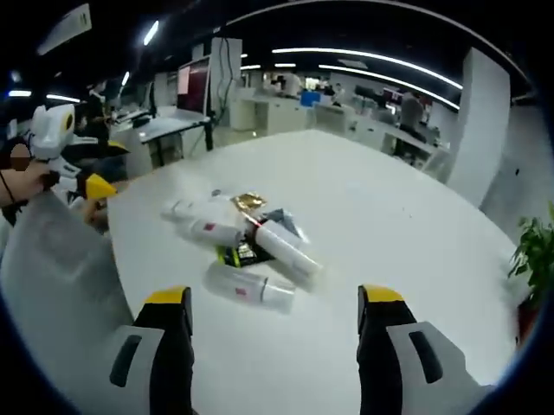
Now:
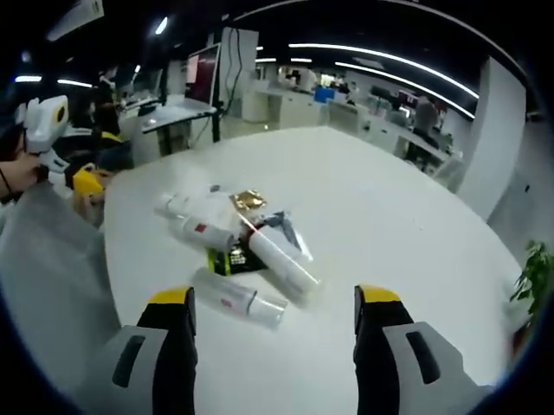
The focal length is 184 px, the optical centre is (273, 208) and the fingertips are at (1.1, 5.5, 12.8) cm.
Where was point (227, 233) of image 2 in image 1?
[234, 230]
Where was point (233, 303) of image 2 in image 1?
[247, 291]
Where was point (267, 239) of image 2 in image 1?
[272, 233]
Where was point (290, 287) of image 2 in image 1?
[297, 272]
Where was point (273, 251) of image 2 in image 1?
[278, 243]
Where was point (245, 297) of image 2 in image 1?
[257, 285]
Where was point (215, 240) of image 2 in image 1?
[224, 237]
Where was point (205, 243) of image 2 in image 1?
[214, 240]
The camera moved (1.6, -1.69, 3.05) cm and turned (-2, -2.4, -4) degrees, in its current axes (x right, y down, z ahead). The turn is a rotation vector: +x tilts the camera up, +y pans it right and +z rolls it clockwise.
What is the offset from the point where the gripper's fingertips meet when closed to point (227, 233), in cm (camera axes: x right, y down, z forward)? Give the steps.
In image 1: (234, 230)
Lens distortion: small
Without the rotation = (234, 230) rotated by (2, 2.4, 4) degrees = (241, 221)
Parallax in x = 241 - 227 = 14 px
Pixels from centre = 241 - 273 = -32 px
Depth = (focal length × move right - pixels from centre × move ahead) / parallax = (184 × 1.6 - (-32) × 3.05) / 14 = (294.4 - (-97.6)) / 14 = 392 / 14 = 28.0 cm
Right of the camera ≈ -7.3 cm
Down from the camera ≈ 4.1 cm
From the fingertips = (right, down, depth) - fingertips = (-7.3, 4.1, 28.0) - (1.1, 5.5, 12.8) = (-8.4, -1.4, 15.2) cm
Between the fingers? no
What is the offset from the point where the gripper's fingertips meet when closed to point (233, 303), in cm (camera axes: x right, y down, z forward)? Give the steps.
In image 1: (247, 291)
Lens distortion: too large to triangulate
Estimated depth ≈ 19.9 cm
Right of the camera ≈ -5.0 cm
Down from the camera ≈ 11.6 cm
From the fingertips = (right, down, depth) - fingertips = (-5.0, 11.6, 19.9) - (1.1, 5.5, 12.8) = (-6.1, 6.1, 7.1) cm
Between the fingers? no
